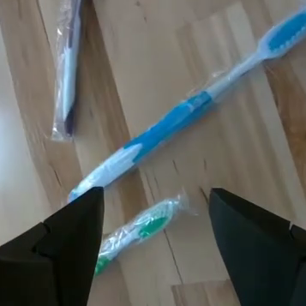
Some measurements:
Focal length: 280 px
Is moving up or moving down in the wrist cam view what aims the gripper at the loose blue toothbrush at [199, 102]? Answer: up
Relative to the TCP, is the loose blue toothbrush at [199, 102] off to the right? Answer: yes
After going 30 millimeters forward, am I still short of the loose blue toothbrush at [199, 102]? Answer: yes
